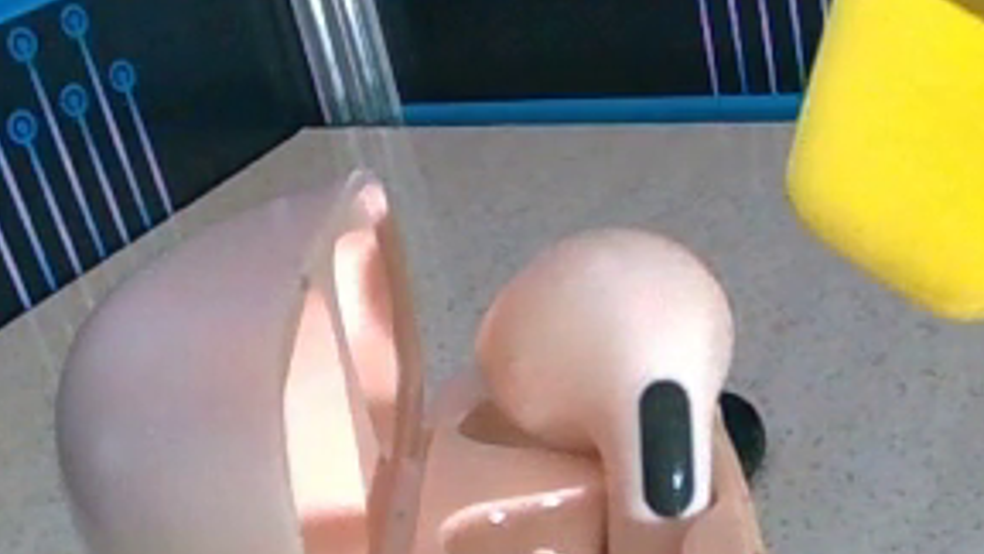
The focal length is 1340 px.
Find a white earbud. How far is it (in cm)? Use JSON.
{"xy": [603, 343], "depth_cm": 7.9}
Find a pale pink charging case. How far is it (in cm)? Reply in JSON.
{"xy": [298, 518], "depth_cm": 5.9}
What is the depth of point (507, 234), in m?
0.653
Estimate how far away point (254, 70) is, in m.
0.839
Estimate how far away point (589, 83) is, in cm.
83.7
